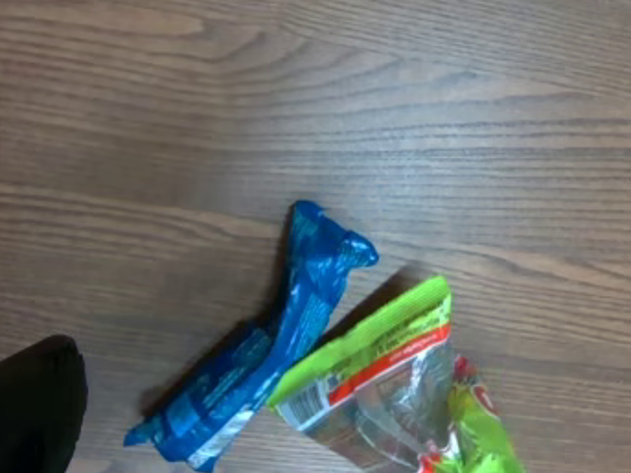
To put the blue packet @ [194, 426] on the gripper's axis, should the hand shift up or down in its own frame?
down
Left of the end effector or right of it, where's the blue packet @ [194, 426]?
left
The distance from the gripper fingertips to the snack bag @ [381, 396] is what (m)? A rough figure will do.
0.27
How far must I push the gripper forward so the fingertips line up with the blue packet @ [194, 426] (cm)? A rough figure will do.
17
